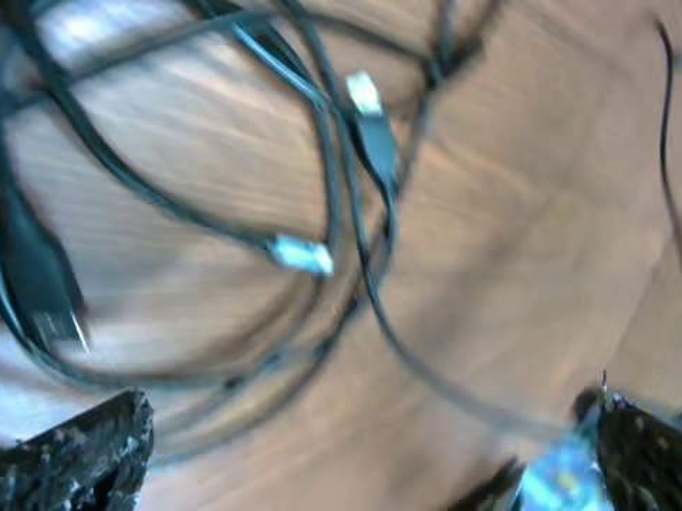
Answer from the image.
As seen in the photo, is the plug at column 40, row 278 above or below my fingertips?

above

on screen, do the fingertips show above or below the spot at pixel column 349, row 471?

above

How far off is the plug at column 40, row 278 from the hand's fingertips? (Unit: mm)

107

